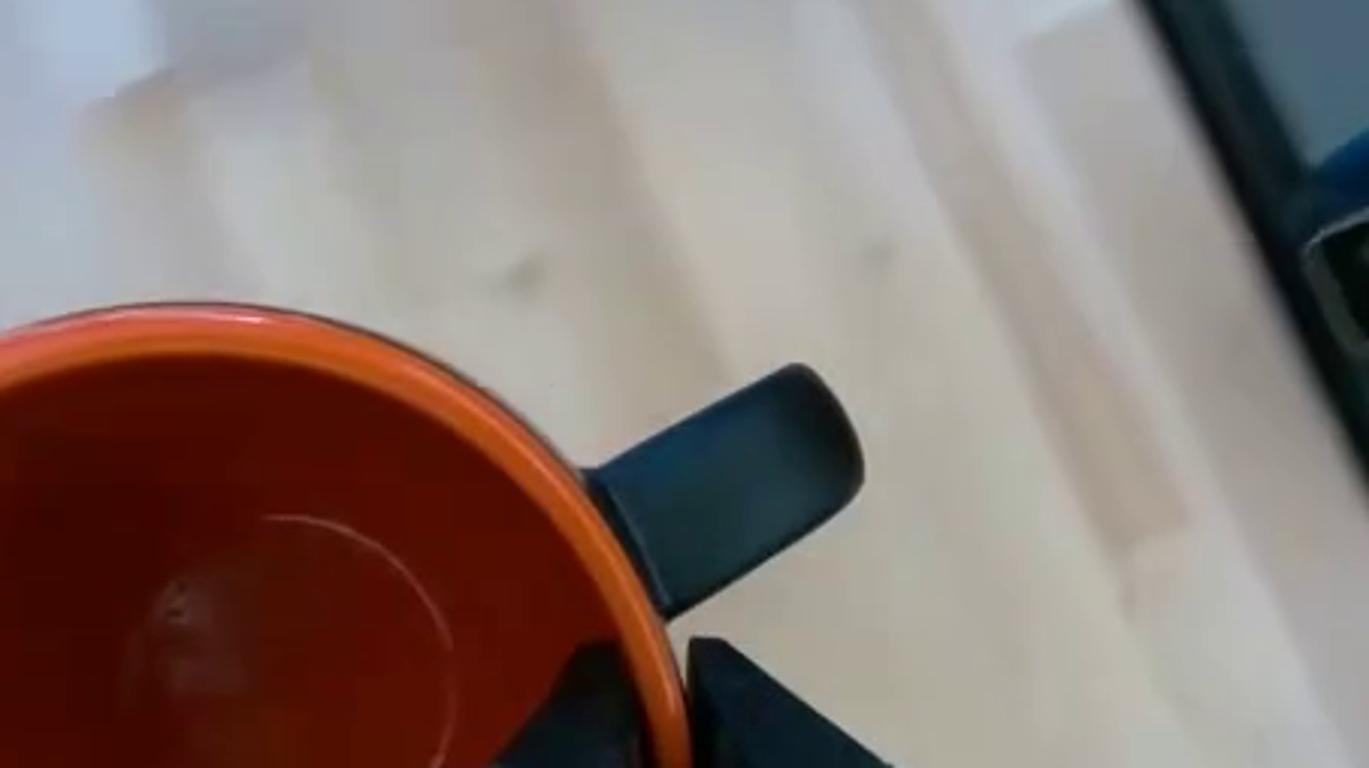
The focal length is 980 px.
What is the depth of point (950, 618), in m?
0.330
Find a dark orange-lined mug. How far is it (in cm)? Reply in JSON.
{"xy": [137, 618], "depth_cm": 13.7}
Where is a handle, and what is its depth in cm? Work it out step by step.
Position in the image: (726, 485)
Edge pixels: (696, 414), (774, 551)
Size in the image = sqrt((774 - 696)**2 + (551 - 414)**2) = 158 px
Actual size ~ 1.9 cm
Distance from the camera = focal length * actual size / size in the image = 980 * 1.9 / 158 = 11.8 cm
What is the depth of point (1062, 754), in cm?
32.6
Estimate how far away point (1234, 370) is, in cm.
33.6
